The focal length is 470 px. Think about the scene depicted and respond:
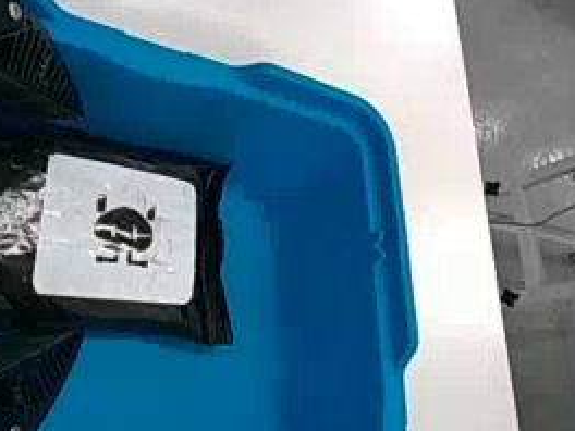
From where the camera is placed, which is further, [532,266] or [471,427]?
[532,266]

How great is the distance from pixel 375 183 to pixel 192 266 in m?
0.094

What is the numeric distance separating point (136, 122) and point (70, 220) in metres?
0.054

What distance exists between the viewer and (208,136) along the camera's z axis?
0.731ft

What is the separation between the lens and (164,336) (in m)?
0.210

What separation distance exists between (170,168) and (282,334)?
10.4 centimetres

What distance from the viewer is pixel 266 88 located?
209 millimetres

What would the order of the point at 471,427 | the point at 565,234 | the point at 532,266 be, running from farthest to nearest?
the point at 565,234 > the point at 532,266 > the point at 471,427

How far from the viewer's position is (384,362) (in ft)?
0.670

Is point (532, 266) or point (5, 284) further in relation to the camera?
point (532, 266)

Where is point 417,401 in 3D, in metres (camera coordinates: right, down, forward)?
(0.081, 0.118, 0.304)

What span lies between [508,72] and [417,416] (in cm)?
215.5

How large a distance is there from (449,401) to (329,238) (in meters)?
0.163

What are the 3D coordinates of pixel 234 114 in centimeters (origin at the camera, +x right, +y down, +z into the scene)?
(-2.4, -4.5, 21.1)

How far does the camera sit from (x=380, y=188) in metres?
0.228

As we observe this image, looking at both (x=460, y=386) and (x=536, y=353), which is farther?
(x=536, y=353)

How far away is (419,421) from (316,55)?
0.252m

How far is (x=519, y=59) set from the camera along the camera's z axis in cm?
222.4

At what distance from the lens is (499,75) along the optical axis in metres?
2.084

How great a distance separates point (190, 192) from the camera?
8.43 inches

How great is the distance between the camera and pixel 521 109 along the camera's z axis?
2107mm

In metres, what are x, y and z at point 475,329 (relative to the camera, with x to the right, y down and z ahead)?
(0.135, 0.083, 0.354)

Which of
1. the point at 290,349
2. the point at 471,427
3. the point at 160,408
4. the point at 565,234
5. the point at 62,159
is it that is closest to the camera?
the point at 62,159
